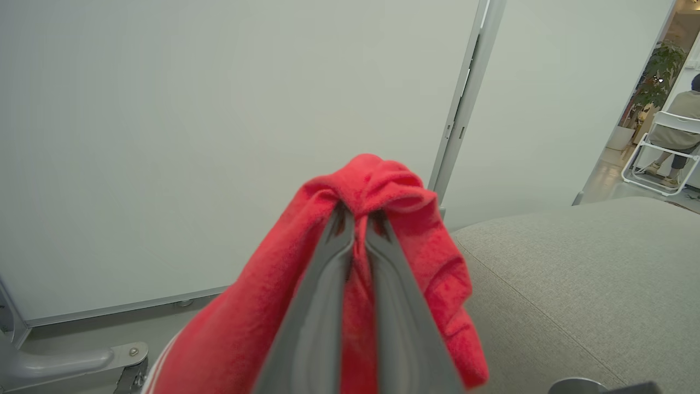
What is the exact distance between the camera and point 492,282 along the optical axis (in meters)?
0.45

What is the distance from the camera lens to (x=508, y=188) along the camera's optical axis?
1.00 m

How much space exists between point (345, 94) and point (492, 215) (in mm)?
799

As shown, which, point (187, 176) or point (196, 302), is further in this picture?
point (196, 302)

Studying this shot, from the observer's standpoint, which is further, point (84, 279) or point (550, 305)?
point (84, 279)

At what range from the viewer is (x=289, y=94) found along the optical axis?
52.0cm

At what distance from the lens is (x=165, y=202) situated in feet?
1.66

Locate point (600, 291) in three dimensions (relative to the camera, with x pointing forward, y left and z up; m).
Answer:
(0.399, -0.387, -0.163)

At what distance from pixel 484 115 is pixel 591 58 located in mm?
491

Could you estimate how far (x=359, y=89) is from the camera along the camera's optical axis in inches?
22.82

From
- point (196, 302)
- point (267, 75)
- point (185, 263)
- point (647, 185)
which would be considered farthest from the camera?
point (647, 185)

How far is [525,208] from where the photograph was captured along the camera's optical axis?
1.13 meters

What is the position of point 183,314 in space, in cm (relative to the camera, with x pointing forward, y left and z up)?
(63.4, 40.9, -31.0)

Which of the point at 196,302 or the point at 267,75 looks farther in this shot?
the point at 196,302

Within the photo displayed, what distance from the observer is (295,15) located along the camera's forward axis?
46.1 centimetres

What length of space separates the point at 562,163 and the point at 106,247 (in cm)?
149.5

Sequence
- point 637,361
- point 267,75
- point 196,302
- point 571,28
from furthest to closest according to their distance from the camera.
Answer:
point 571,28 → point 196,302 → point 267,75 → point 637,361

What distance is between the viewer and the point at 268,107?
0.51 m

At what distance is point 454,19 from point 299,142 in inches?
17.79

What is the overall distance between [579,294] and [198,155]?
682 mm

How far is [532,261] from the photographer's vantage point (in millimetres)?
460

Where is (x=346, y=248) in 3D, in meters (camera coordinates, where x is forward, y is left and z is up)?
(0.078, 0.001, -0.018)

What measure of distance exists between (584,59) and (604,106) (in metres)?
0.33
